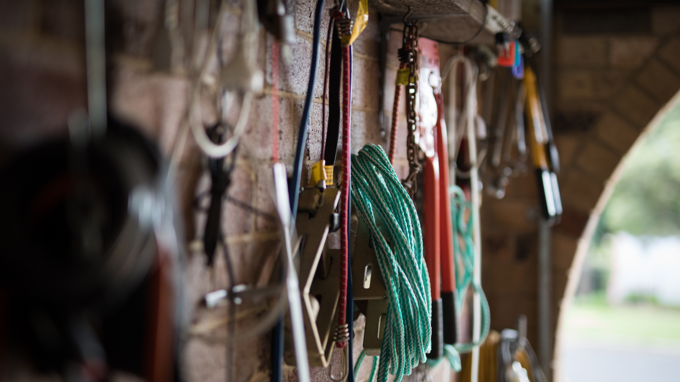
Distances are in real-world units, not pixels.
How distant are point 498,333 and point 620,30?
4.49ft

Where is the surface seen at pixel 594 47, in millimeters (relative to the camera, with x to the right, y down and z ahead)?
(1086, -614, 2252)

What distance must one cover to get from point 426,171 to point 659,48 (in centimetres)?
159

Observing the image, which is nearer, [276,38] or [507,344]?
[276,38]

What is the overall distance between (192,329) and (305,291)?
172 mm

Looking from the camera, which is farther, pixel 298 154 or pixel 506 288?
pixel 506 288

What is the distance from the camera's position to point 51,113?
0.52 m

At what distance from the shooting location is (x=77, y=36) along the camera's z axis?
535 millimetres

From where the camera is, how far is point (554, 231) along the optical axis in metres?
2.34

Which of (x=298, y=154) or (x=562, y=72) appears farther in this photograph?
(x=562, y=72)

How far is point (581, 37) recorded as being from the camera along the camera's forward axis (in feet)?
7.46

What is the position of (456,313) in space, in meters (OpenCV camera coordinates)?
(0.27, 0.29, 1.24)

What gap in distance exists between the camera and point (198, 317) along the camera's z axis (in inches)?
27.8

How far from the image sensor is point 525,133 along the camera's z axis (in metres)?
2.40

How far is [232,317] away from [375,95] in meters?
0.68

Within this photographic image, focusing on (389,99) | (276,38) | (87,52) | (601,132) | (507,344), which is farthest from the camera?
(601,132)

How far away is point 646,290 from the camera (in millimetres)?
6477

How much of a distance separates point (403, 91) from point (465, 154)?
0.48 metres

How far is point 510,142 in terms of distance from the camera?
6.60ft

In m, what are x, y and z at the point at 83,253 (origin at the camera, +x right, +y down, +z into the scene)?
(-0.22, 0.05, 0.46)

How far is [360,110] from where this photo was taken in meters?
1.18

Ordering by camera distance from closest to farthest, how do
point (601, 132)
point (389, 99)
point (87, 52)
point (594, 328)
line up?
point (87, 52)
point (389, 99)
point (601, 132)
point (594, 328)

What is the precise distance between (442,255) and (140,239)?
88 centimetres
